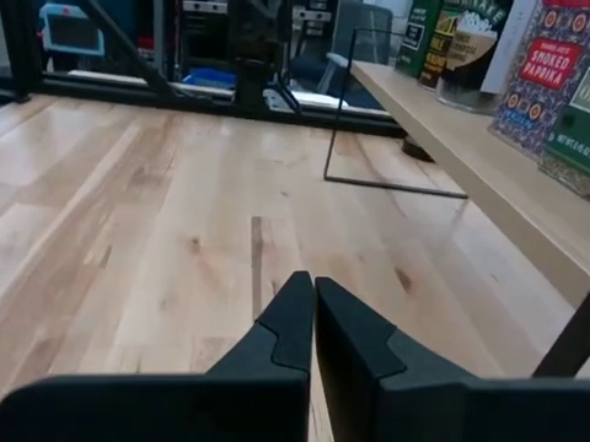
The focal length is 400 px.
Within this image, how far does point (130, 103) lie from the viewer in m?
0.656

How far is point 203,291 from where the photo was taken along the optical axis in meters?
0.302

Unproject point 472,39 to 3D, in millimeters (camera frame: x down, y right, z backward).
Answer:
(-130, 127, -291)

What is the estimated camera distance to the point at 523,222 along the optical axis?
6.15 inches

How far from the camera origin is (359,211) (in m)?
0.460

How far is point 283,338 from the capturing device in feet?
0.226

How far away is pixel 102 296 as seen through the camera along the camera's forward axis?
0.278 metres

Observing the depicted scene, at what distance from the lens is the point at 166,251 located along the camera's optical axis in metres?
0.336

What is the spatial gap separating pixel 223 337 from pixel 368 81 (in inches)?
10.56

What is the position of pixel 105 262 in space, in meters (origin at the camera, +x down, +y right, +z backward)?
(0.033, -0.152, -0.311)

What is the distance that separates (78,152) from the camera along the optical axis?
46.9 centimetres

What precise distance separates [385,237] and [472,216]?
150mm

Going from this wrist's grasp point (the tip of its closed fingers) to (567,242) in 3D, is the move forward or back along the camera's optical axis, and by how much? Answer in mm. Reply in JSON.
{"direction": "forward", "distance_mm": 32}

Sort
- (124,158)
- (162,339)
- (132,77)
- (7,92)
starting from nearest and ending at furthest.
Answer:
(162,339) < (124,158) < (7,92) < (132,77)

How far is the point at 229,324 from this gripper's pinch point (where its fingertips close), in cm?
18.3

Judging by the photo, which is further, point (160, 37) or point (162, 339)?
point (160, 37)

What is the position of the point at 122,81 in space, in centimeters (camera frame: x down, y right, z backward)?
(-25.1, -31.1, -70.1)

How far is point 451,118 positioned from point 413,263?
15.4cm

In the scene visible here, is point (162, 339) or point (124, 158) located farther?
point (124, 158)

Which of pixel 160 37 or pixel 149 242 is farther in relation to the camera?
pixel 160 37

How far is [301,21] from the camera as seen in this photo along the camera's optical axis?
1.560ft

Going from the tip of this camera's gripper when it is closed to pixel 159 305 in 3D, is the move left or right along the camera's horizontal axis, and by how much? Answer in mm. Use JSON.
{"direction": "left", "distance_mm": 103}

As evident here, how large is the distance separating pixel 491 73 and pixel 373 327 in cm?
28.0

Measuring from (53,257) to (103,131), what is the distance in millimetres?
288

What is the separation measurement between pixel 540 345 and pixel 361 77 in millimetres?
285

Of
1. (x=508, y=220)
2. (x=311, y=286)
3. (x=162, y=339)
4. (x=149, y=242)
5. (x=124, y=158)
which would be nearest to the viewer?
(x=311, y=286)

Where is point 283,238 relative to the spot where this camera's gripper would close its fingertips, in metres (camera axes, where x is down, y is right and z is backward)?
(-0.002, -0.017, -0.275)
